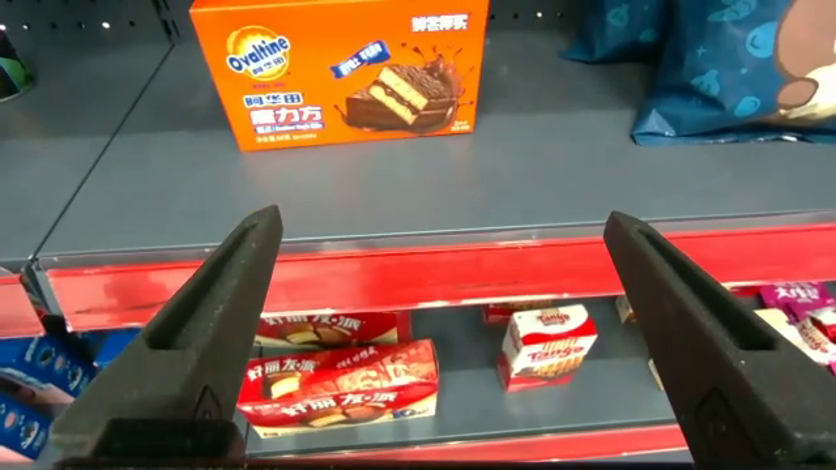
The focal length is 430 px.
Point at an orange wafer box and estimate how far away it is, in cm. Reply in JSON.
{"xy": [342, 72], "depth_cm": 28.0}
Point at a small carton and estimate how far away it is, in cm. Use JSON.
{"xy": [546, 346], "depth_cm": 54.1}
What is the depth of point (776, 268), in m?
0.284
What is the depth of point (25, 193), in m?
0.287
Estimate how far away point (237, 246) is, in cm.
10.1
